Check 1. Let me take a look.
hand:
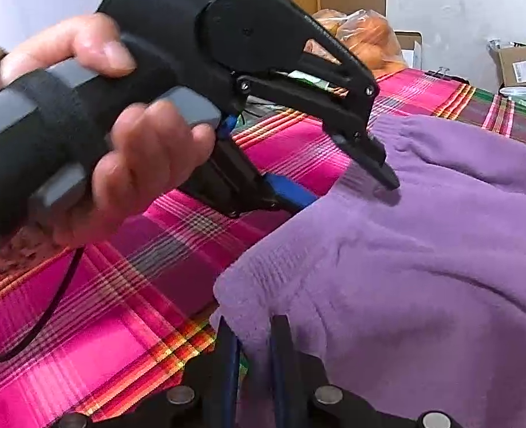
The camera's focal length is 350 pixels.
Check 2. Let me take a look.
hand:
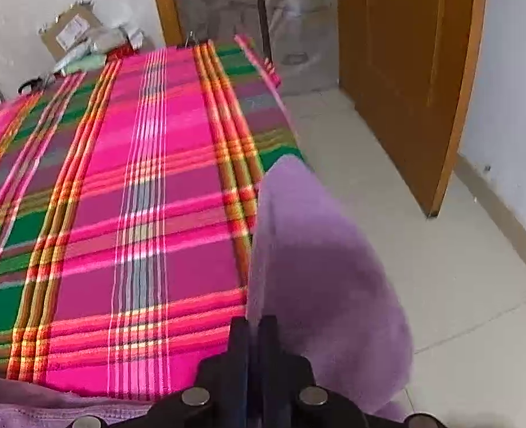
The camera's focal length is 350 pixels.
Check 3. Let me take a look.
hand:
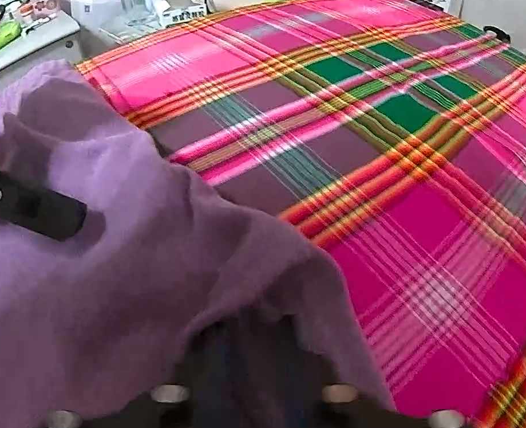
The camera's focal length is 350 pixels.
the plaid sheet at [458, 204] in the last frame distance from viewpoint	17.5 cm.
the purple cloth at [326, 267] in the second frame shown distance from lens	15.9 cm.
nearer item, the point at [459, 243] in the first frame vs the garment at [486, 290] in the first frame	The garment at [486, 290] in the first frame.
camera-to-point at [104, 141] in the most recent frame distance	17.4 cm.
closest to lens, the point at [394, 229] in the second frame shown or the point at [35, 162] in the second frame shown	The point at [35, 162] in the second frame shown.
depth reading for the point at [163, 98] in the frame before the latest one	35.8 cm.
